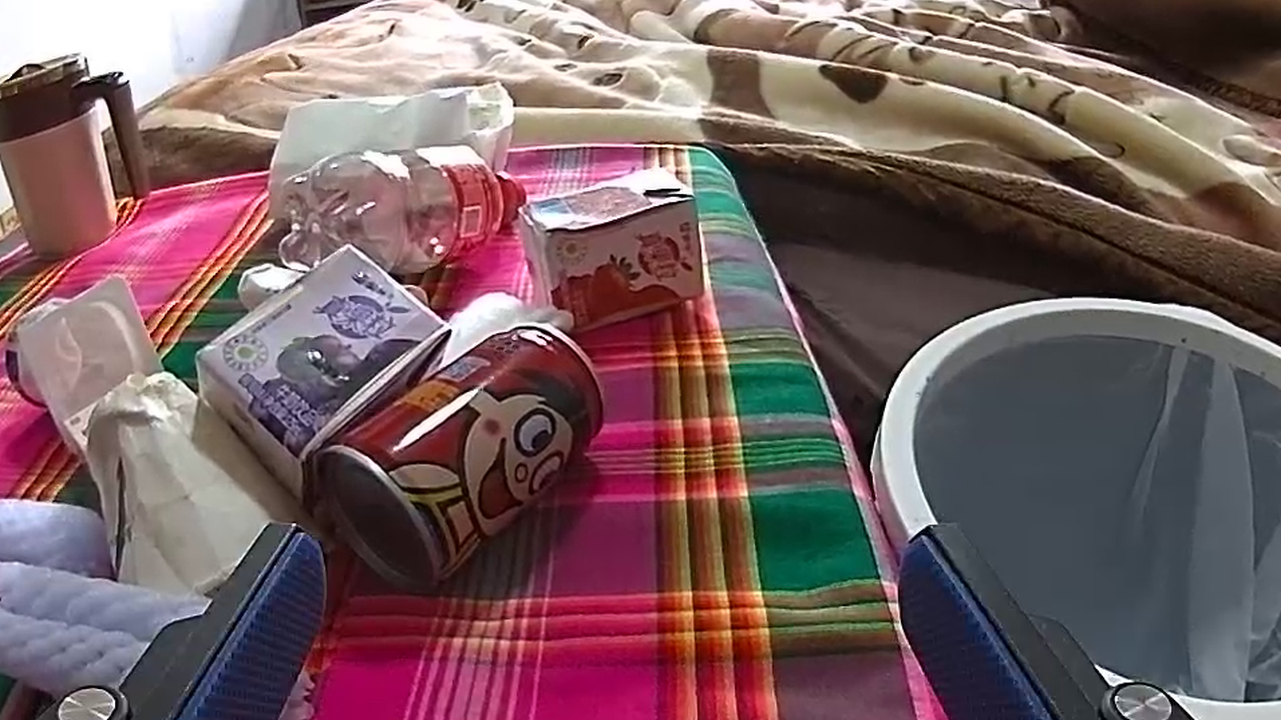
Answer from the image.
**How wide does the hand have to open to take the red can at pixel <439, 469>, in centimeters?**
4.8 cm wide.

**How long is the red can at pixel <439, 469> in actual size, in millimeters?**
Estimated 94 mm.

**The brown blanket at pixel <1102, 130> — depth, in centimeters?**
67.6 cm or so.

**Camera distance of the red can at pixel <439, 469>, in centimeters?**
I'd estimate 22.0 cm.

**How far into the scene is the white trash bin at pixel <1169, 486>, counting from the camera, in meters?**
I'd estimate 0.329 m.

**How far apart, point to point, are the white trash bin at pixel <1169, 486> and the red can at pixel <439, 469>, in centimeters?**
Best guess: 34.2 cm.

